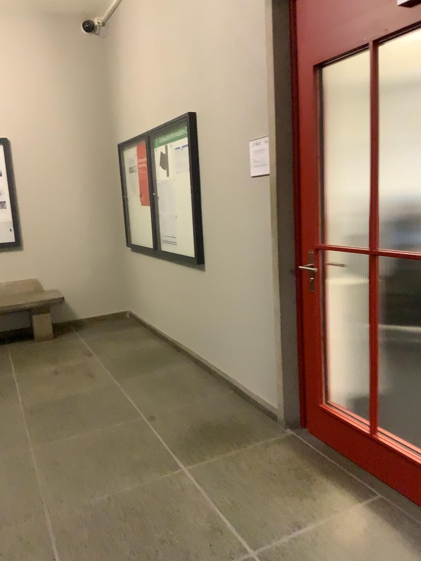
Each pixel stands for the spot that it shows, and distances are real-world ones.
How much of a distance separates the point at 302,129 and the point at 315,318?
0.99 metres

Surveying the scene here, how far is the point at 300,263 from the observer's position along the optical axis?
2.53m

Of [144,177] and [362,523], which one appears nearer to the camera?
[362,523]

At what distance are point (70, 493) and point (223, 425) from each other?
97 cm

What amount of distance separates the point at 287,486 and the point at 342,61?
2.02m

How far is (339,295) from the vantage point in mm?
3057

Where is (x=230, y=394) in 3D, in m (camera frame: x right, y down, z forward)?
(0.15, 0.85, 3.30)

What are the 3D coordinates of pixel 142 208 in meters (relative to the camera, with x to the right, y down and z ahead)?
(-0.69, -0.68, 4.78)

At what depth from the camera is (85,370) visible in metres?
3.94

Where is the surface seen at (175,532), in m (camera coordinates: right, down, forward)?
(-0.15, 1.10, 1.98)

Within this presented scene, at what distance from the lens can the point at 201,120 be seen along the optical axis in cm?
335

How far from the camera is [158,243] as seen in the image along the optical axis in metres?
4.49

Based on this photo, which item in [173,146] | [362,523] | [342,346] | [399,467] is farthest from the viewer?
[173,146]

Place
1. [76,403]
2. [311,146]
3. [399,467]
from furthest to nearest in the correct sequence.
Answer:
1. [76,403]
2. [311,146]
3. [399,467]

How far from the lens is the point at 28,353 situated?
14.6 ft

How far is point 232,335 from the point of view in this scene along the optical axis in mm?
3311

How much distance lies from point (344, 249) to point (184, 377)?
188cm

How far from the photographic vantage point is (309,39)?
231cm

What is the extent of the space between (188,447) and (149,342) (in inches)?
81.2

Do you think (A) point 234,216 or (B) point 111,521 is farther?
(A) point 234,216

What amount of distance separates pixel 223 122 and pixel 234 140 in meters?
0.19

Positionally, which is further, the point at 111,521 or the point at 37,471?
the point at 37,471

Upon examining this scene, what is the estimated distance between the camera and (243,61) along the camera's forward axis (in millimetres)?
2756
